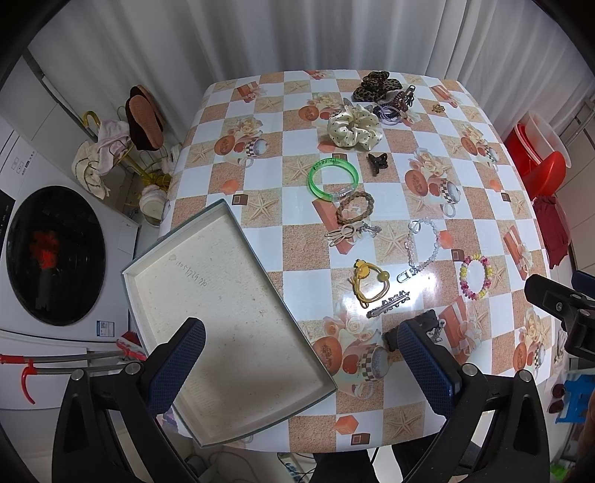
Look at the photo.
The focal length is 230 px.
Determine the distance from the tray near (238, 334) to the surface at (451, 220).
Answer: ~367 mm.
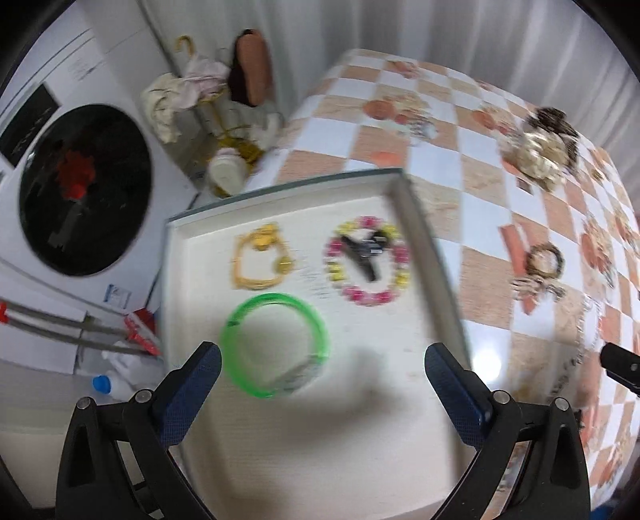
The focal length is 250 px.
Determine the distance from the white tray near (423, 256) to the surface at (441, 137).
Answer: ~189 mm.
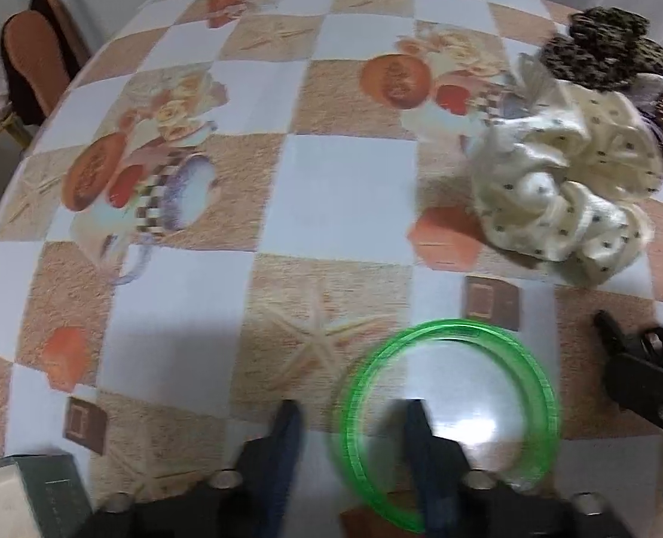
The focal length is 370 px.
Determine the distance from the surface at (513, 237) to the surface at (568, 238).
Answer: ~23 mm.
